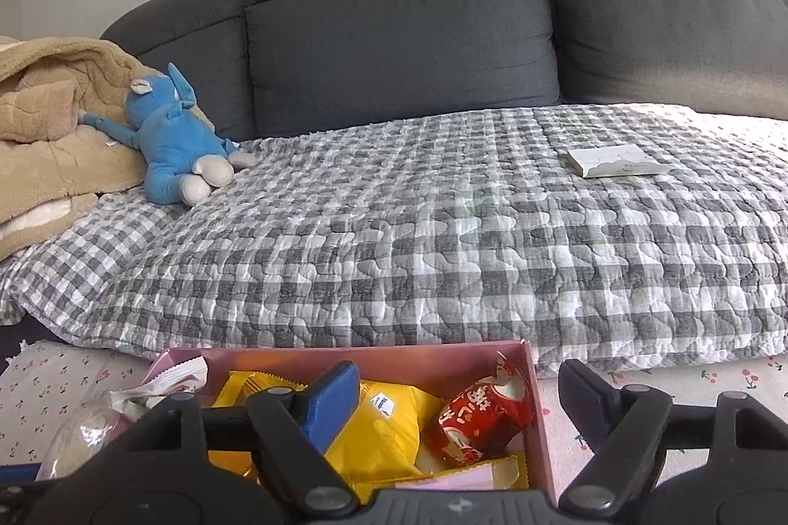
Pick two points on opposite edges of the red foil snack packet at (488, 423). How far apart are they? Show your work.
Real span ≈ 3.6 cm
Endpoints: (458, 394), (508, 442)
Span in the image = √((508 - 458)² + (442 - 394)²) = 69 px
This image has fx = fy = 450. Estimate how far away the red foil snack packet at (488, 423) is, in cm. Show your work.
Depth = focal length × real span / span in the image = 450 × 3.6 / 69 = 23.5 cm
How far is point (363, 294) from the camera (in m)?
0.306
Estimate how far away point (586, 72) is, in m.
0.696
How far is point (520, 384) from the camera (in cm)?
22.5
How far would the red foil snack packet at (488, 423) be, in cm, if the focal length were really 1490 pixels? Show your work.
Depth = focal length × real span / span in the image = 1490 × 3.6 / 69 = 77.7 cm
